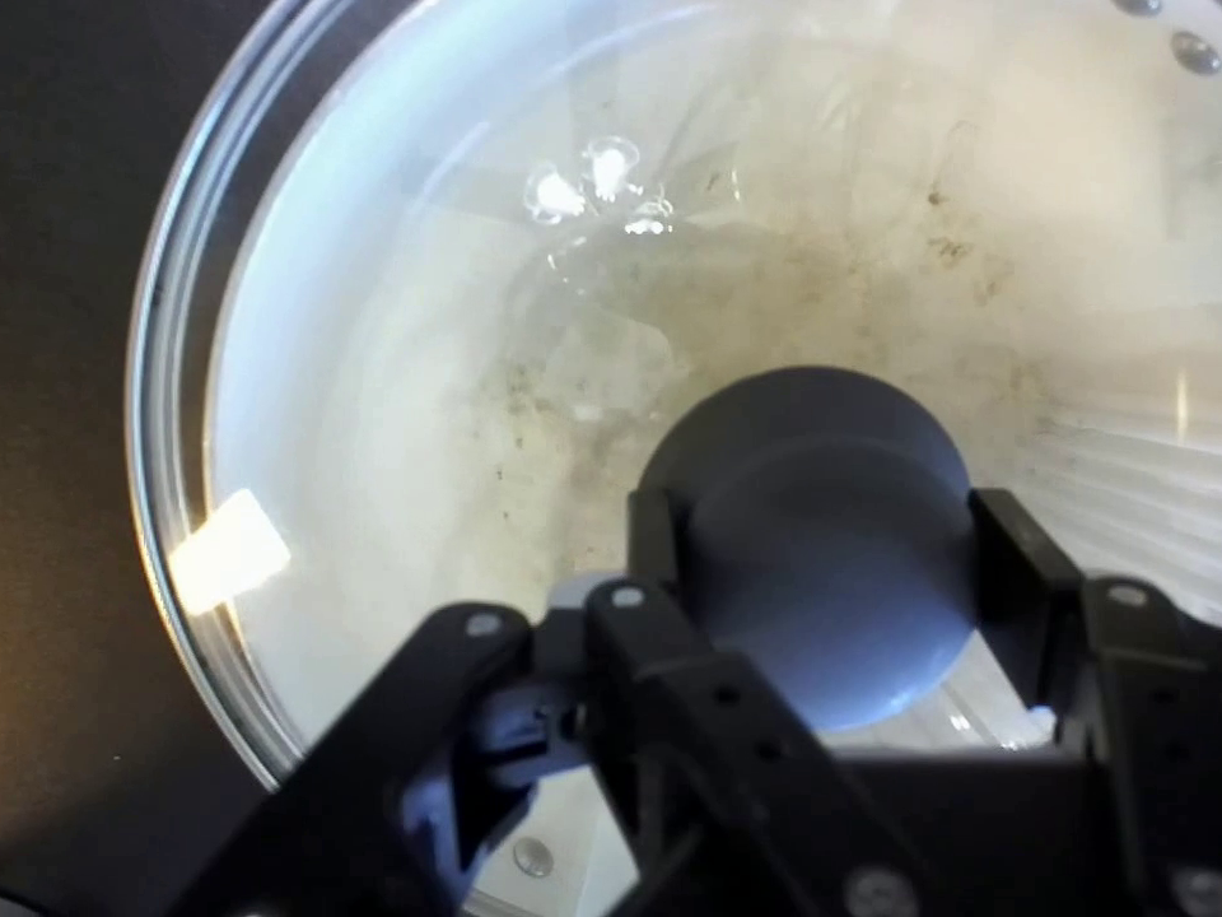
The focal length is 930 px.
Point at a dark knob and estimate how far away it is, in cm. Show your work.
Pixel: (826, 573)
Edges: (688, 415), (962, 650)
Size in pixels = √((962 − 688)² + (650 − 415)²) = 361 px
Physical size ≈ 6.2 cm
Depth = focal length × physical size / size in pixels = 930 × 6.2 / 361 = 16.0 cm
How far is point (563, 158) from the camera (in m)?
0.246
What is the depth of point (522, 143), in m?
0.242
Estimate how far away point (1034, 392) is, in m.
0.270
